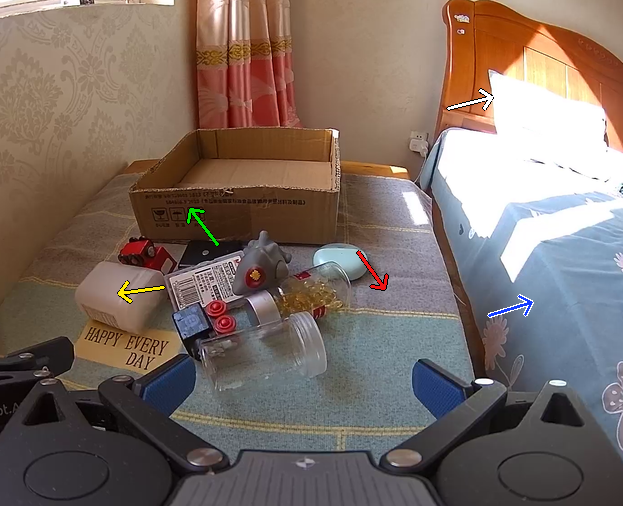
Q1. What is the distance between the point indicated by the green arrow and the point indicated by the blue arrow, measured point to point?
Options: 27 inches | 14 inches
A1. 27 inches

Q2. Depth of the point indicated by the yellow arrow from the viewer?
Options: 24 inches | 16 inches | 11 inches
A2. 11 inches

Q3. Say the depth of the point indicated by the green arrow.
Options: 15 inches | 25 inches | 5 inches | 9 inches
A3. 15 inches

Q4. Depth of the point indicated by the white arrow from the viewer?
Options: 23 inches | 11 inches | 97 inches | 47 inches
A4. 47 inches

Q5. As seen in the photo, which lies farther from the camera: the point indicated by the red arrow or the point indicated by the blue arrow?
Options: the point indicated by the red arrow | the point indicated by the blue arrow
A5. the point indicated by the blue arrow

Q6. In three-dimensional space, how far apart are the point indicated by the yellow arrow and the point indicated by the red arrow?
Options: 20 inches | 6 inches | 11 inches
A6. 11 inches

